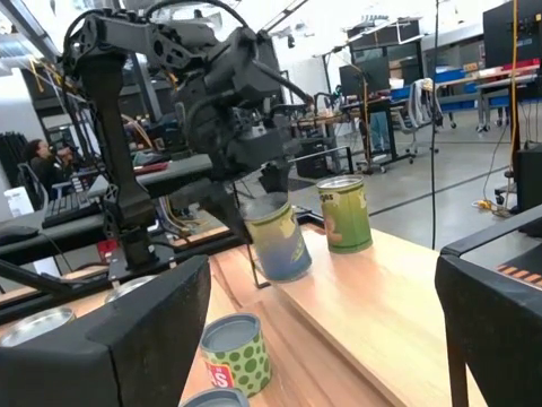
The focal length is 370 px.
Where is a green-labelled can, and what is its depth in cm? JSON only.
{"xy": [348, 213], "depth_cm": 50.6}
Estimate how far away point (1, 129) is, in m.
4.706
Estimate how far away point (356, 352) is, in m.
0.322
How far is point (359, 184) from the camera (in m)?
0.503
